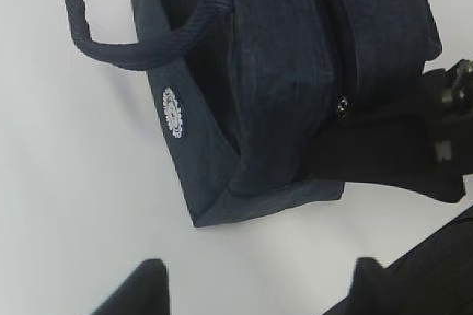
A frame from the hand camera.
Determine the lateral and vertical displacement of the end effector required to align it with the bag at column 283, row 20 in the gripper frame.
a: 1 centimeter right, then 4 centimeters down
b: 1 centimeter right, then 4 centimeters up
b: 1 centimeter right, then 4 centimeters up
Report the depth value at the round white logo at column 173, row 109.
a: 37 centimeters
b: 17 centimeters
a: 37 centimeters
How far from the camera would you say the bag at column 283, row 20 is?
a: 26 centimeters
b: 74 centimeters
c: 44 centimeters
a: 26 centimeters
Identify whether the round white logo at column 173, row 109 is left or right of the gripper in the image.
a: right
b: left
b: left
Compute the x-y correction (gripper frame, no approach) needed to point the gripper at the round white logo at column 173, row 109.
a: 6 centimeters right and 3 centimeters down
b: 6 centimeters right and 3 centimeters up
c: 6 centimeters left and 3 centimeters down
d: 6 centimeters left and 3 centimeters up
c: 6 centimeters left and 3 centimeters down
